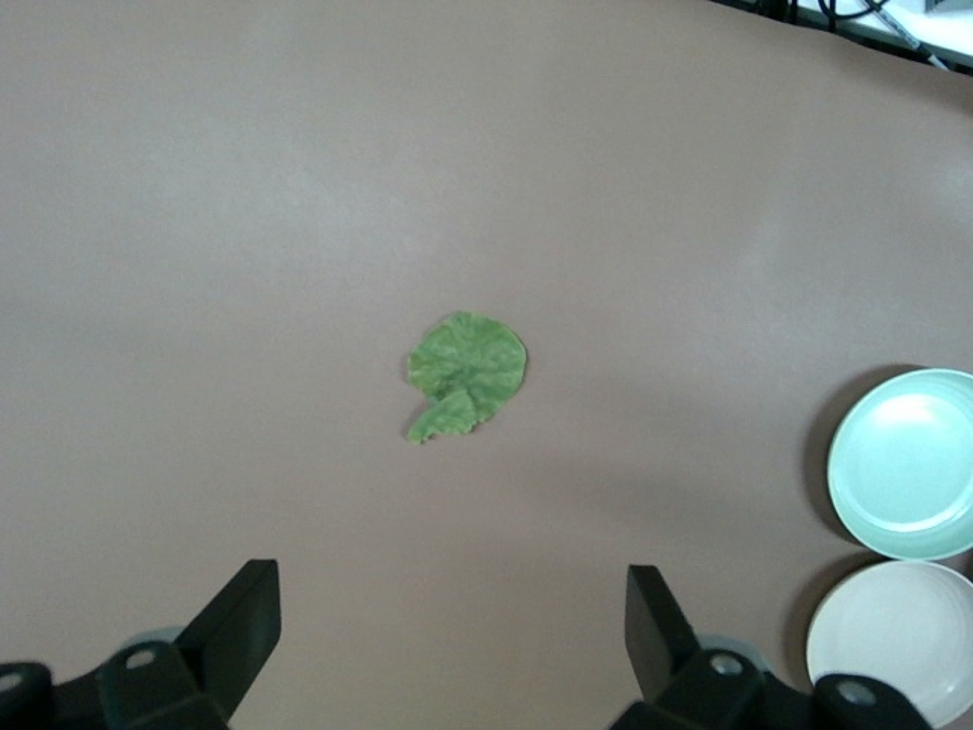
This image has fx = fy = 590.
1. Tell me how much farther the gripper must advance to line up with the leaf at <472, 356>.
It's 44 cm.
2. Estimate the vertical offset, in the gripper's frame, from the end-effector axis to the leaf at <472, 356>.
The gripper should go 4 cm up.
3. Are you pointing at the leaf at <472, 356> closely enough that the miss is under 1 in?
Nope.
